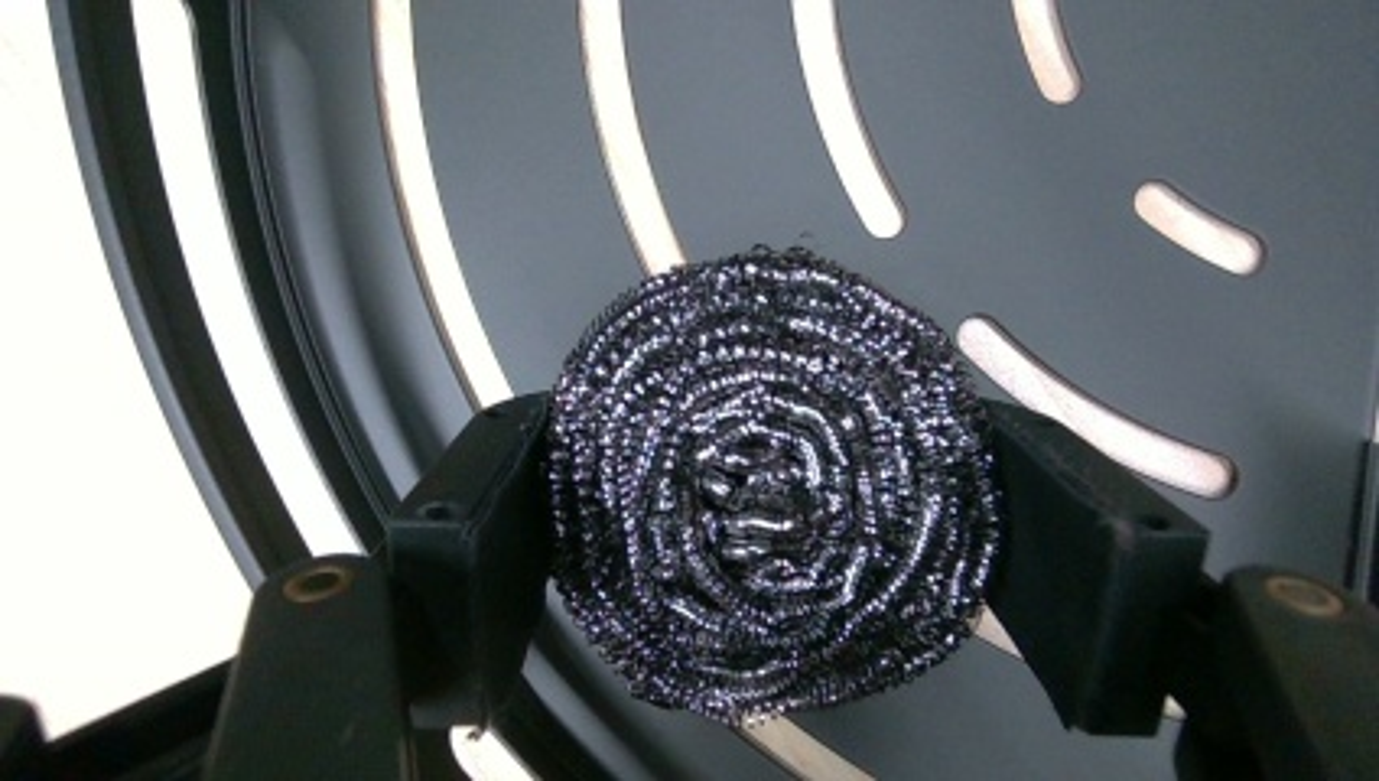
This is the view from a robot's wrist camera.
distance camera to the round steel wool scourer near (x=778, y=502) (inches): 3.1
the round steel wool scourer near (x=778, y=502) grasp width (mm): 51
